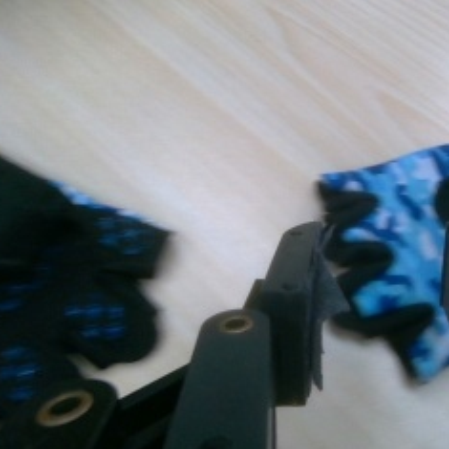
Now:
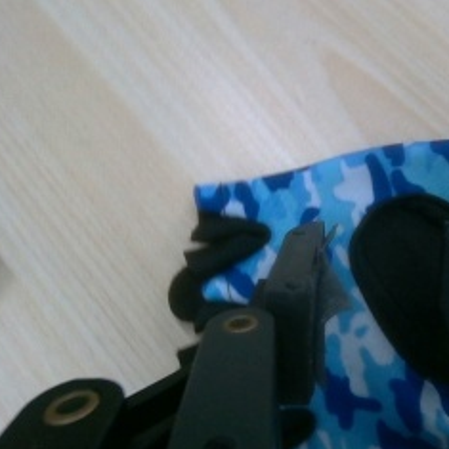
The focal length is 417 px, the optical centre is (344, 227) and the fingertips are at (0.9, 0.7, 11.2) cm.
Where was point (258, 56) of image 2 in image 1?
[336, 98]
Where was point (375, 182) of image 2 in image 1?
[439, 167]
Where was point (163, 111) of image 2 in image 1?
[276, 133]
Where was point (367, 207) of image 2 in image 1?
[438, 182]
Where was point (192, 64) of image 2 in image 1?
[290, 103]
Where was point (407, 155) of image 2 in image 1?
out of view
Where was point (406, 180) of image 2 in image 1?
out of view
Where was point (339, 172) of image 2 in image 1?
[414, 162]
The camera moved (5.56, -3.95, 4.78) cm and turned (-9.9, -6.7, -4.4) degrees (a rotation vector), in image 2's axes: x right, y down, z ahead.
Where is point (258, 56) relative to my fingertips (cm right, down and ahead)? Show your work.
In image 1: (336, 98)
Lens distortion: small
Without the rotation = (336, 98) rotated by (9.9, 6.7, 4.4) degrees = (400, 14)
Shift in x = 400 - 258 = 142 px
Pixels from centre = 400 - 344 = 56 px
Depth = (focal length * move right - pixels from centre * move ahead) / shift = (417 * 5.56 - 56 * 4.78) / 142 = (2318.52 - 267.68) / 142 = 2050.84 / 142 = 14.4 cm
Right of the camera = (x - centre x) * depth / focal length = (258 - 344) * 14.4 / 417 = -3.0 cm
Down from the camera = (y - centre y) * depth / focal length = (56 - 227) * 14.4 / 417 = -5.9 cm
Offset = (right, down, depth) - fingertips = (-3.0, -5.9, 14.4) - (0.9, 0.7, 11.2) = (-3.9, -6.6, 3.2) cm
Between the fingers? no
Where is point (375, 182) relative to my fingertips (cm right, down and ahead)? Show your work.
In image 1: (439, 167)
Lens distortion: small
Without the rotation = (439, 167) rotated by (9.9, 6.7, 4.4) degrees = (505, 97)
Shift in x = 505 - 375 = 130 px
Pixels from centre = 505 - 344 = 161 px
Depth = (focal length * move right - pixels from centre * move ahead) / shift = (417 * 5.56 - 161 * 4.78) / 130 = (2318.52 - 769.58) / 130 = 1548.94 / 130 = 11.9 cm
Right of the camera = (x - centre x) * depth / focal length = (375 - 344) * 11.9 / 417 = 0.9 cm
Down from the camera = (y - centre y) * depth / focal length = (182 - 227) * 11.9 / 417 = -1.3 cm
Offset = (right, down, depth) - fingertips = (0.9, -1.3, 11.9) - (0.9, 0.7, 11.2) = (0.0, -2.0, 0.7) cm
Between the fingers? maybe
